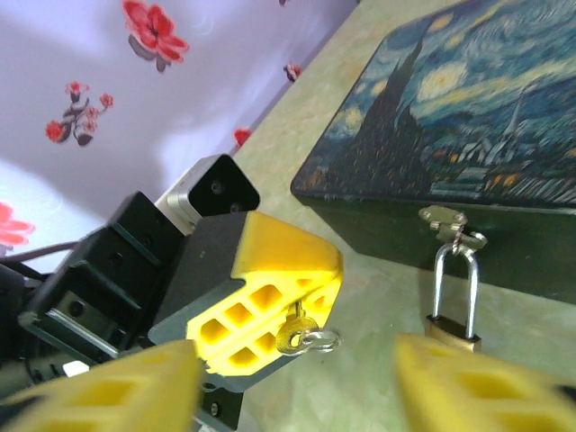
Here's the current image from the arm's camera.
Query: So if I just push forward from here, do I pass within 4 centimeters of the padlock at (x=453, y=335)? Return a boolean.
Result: false
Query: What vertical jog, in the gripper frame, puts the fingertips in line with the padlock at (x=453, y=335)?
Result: 5.9 centimeters down
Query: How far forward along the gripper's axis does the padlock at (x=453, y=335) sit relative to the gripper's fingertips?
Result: approximately 6.8 centimeters
